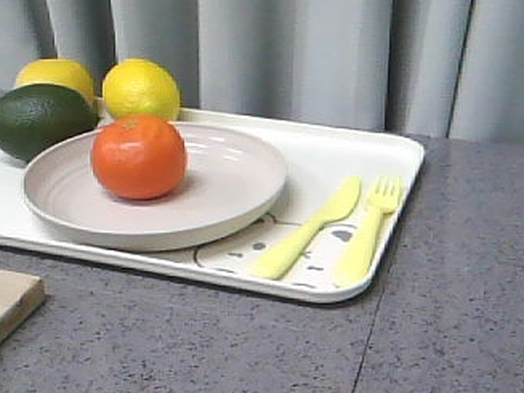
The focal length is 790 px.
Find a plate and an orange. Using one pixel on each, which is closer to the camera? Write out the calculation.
Plate: at (236, 175), depth ≈ 65.9 cm
Orange: at (140, 154), depth ≈ 57.6 cm
Comparison: 57.6 < 65.9
Closer: orange
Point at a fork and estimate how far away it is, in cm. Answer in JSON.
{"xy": [385, 194], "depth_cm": 61.4}
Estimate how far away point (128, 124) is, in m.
0.591
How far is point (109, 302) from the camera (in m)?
0.503
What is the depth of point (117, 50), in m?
0.802
